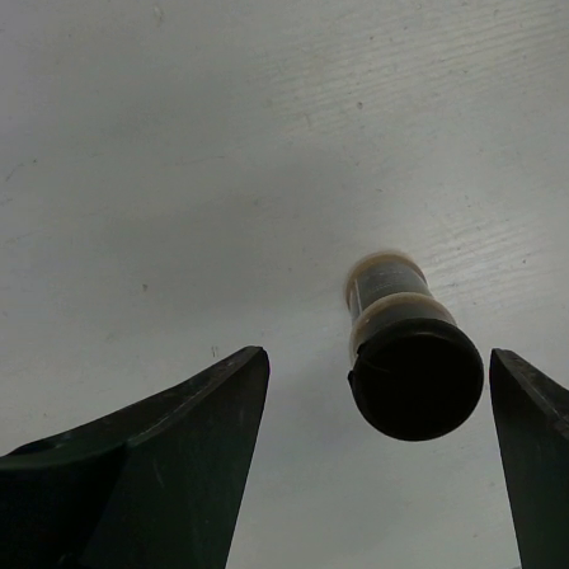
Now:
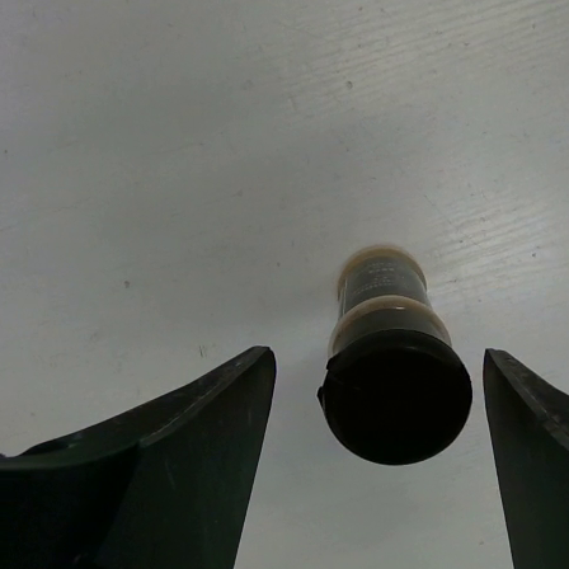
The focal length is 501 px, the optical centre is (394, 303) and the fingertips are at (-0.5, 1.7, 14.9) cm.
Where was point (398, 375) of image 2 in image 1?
[421, 358]
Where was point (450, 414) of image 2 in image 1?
[466, 394]
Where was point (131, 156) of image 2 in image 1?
[152, 167]
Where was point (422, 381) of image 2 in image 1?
[442, 364]
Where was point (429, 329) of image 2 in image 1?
[445, 319]
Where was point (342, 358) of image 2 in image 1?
[370, 345]
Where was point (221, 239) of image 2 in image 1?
[236, 245]
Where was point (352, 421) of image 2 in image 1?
[381, 400]
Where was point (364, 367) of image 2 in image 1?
[391, 351]
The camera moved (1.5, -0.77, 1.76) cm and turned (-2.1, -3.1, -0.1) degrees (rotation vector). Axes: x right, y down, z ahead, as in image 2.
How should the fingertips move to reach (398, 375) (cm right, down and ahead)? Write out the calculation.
Same point in image 1: (421, 358)
Lens distortion: small
With the camera's turn undone = (421, 358) rotated by (2.1, 3.1, 0.1) degrees = (448, 340)
Disparity in x = 448 − 398 = 50 px
Pixels from centre = 448 − 394 = 54 px
Depth = (focal length × move right − pixels from centre × move ahead) / disparity = (501 × 1.5 − 54 × 1.76) / 50 = (751.5 − 95.04) / 50 = 656.46 / 50 = 13.1 cm
Right of the camera = (x − centre x) × depth / focal length = (398 − 394) × 13.1 / 501 = 0.1 cm
Down from the camera = (y − centre y) × depth / focal length = (375 − 303) × 13.1 / 501 = 1.9 cm
From the fingertips = (right, down, depth) − fingertips = (0.1, 1.9, 13.1) − (-0.5, 1.7, 14.9) = (0.6, 0.2, -1.8) cm
If I closed now, would that point be between the fingertips? maybe
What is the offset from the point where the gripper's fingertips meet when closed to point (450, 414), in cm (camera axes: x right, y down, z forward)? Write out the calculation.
Same point in image 1: (466, 394)
Lens distortion: small
With the camera's turn undone = (466, 394) rotated by (2.1, 3.1, 0.1) degrees = (493, 376)
Disparity in x = 493 − 450 = 43 px
Pixels from centre = 493 − 394 = 99 px
Depth = (focal length × move right − pixels from centre × move ahead) / disparity = (501 × 1.5 − 99 × 1.76) / 43 = (751.5 − 174.24) / 43 = 577.26 / 43 = 13.4 cm
Right of the camera = (x − centre x) × depth / focal length = (450 − 394) × 13.4 / 501 = 1.5 cm
Down from the camera = (y − centre y) × depth / focal length = (414 − 303) × 13.4 / 501 = 3.0 cm
From the fingertips = (right, down, depth) − fingertips = (1.5, 3.0, 13.4) − (-0.5, 1.7, 14.9) = (2.0, 1.3, -1.5) cm
If I closed now, would that point be between the fingertips? maybe
